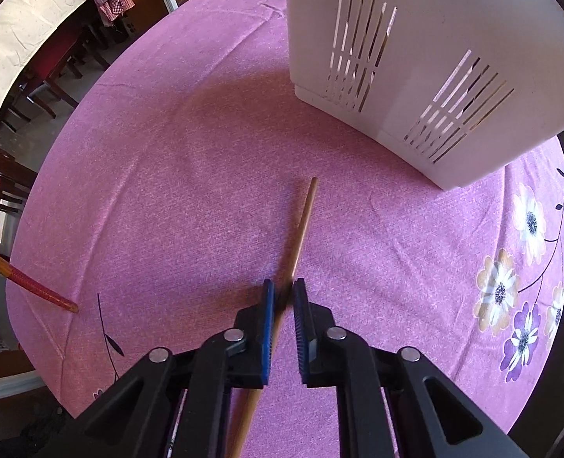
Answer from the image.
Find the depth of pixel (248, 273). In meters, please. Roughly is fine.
0.13 metres
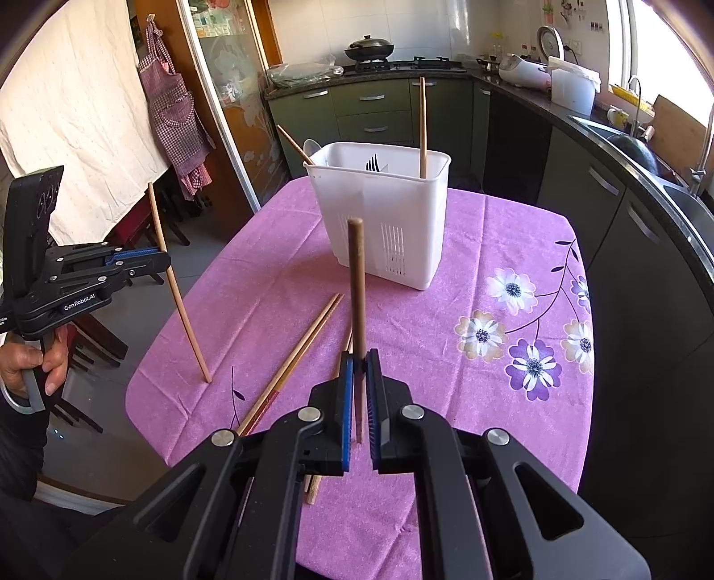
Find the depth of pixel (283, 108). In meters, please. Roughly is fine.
1.39 metres
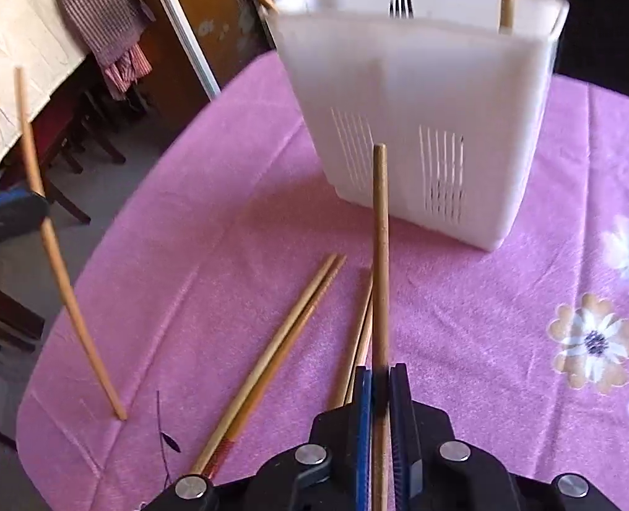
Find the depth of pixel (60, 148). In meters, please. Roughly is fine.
1.48 metres
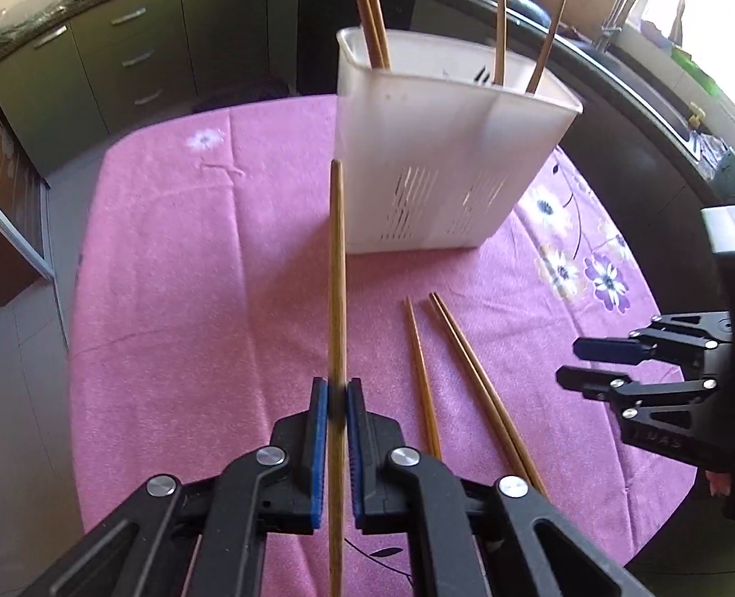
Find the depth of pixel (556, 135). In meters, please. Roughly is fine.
0.18 metres
